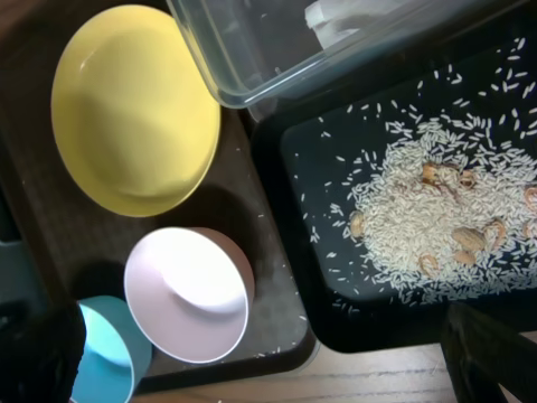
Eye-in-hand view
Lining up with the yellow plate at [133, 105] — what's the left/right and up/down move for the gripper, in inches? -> left by 4.7 inches, up by 0.4 inches
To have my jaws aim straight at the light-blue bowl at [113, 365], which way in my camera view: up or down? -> down
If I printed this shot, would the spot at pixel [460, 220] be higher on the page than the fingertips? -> yes
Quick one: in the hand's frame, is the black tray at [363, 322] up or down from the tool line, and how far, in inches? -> down by 5.7 inches
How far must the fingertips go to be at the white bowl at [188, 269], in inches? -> 10.4 inches
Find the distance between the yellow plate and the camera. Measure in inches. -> 13.5 inches
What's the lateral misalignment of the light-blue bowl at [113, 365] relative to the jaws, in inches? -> left by 6.5 inches
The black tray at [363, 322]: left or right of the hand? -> right
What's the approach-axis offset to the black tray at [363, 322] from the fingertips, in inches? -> 6.3 inches
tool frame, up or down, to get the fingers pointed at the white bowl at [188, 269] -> down
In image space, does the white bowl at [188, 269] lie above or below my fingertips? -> above
